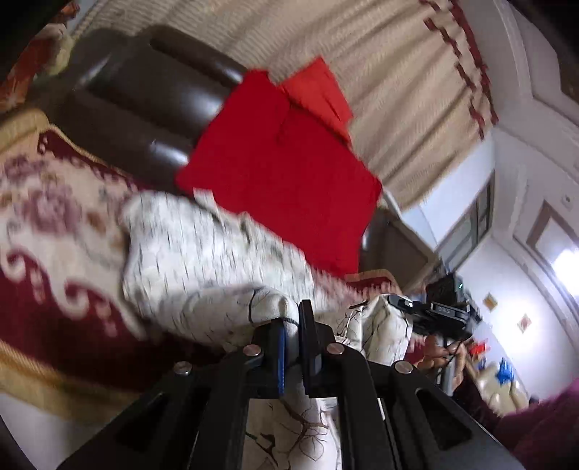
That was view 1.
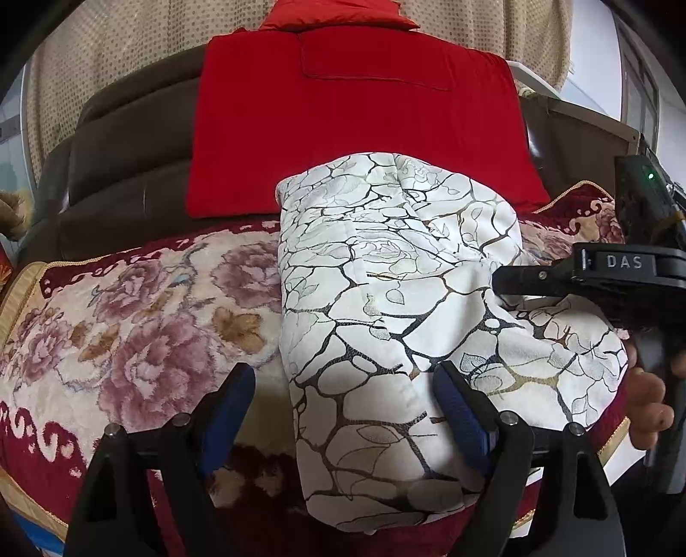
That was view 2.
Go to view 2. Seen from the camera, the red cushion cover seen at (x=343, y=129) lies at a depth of 0.46 metres.
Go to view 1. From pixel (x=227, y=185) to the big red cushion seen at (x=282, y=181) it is 0.21 metres.
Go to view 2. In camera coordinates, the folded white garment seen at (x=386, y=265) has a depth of 0.17 metres.
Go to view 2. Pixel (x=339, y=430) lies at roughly 0.10 metres from the camera.
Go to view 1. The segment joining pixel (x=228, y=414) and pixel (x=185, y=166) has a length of 0.60 metres.
